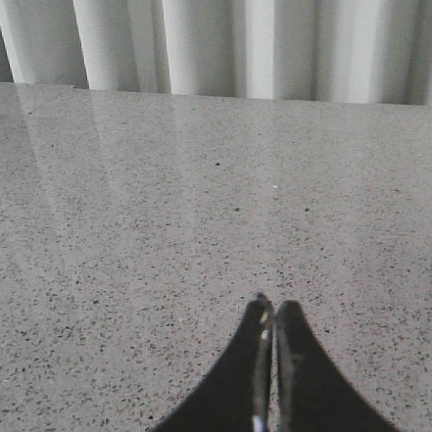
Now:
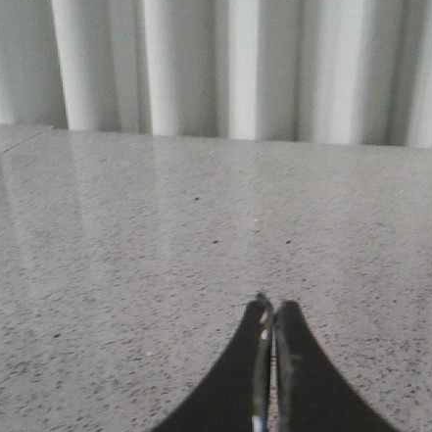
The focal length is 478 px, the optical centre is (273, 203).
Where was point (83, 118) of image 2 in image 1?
[102, 77]
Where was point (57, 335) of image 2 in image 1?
[96, 301]
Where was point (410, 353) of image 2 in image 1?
[421, 322]
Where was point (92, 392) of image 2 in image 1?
[132, 355]
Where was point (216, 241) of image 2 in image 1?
[237, 208]
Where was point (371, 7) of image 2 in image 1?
out of view
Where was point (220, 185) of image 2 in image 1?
[240, 149]
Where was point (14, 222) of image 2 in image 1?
[46, 189]
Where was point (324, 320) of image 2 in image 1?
[341, 289]
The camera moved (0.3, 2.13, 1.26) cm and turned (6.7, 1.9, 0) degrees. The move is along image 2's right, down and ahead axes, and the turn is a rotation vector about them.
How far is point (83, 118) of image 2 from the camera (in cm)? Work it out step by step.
Match in image 1: (102, 77)
Lens distortion: small
With the camera's turn undone = (102, 77) rotated by (-6.7, -1.9, 0) degrees = (88, 134)
Parallax in y = 134 - 118 = 16 px
Pixels from centre = 134 - 203 = -69 px
Depth = (focal length * move down - pixels from centre * move ahead) / parallax = (478 * 2.13 - (-69) * 1.26) / 16 = (1018.14 - (-86.94)) / 16 = 1105.08 / 16 = 69.1 cm
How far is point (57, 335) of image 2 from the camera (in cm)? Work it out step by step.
Match in image 1: (96, 301)
Lens distortion: small
With the camera's turn undone = (96, 301) rotated by (-6.7, -1.9, 0) degrees = (72, 363)
Parallax in y = 363 - 335 = 28 px
Pixels from centre = 363 - 203 = 160 px
Depth = (focal length * move down - pixels from centre * move ahead) / parallax = (478 * 2.13 - 160 * 1.26) / 28 = (1018.14 - 201.6) / 28 = 816.54 / 28 = 29.2 cm
